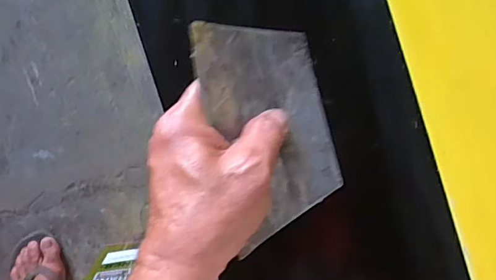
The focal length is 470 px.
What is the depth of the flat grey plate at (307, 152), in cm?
31.6
